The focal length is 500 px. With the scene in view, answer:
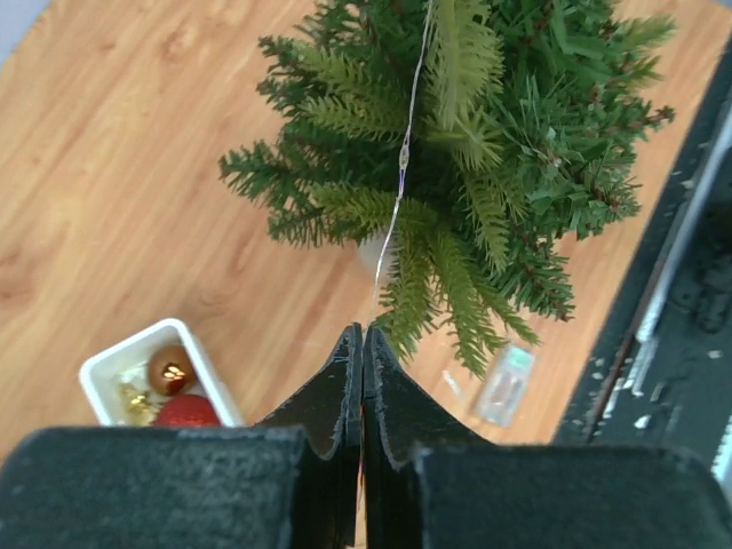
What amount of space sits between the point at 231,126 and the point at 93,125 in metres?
0.15

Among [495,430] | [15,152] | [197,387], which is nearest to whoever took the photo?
[197,387]

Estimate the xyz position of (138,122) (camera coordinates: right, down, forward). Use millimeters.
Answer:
(-245, -164, 533)

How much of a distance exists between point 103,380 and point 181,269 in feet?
0.42

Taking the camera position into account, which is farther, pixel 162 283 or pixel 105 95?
pixel 105 95

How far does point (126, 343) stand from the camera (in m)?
0.43

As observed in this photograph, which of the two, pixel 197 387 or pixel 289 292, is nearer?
pixel 197 387

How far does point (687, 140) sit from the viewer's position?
1.816ft

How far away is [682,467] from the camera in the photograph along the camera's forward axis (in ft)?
0.11

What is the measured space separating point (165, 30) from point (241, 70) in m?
0.10

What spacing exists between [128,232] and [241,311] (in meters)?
0.15

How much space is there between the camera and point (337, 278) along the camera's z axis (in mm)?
509

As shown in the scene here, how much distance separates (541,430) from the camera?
0.49 metres

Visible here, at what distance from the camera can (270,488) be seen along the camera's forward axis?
32 mm

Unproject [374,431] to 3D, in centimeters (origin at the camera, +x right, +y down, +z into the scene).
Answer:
(0.1, 2.4, 7.6)

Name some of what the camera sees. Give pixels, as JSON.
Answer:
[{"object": "thin wire", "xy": [405, 149]}]

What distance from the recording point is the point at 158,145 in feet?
1.74

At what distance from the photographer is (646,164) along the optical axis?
1.784 ft
